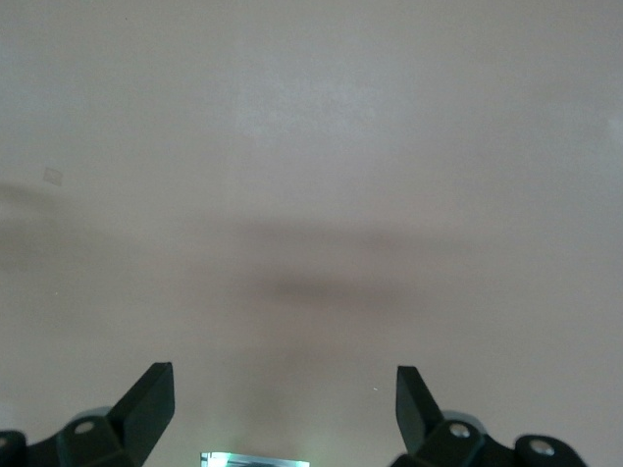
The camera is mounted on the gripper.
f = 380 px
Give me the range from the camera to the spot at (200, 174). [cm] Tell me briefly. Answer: From where the picture was taken, the spot at (200, 174) is about 58.2 cm away.
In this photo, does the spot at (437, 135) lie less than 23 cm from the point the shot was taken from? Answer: no
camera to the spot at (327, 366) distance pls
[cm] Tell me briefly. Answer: From the viewpoint of this photo, the spot at (327, 366) is 63.9 cm away.
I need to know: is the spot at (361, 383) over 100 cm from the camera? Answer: no
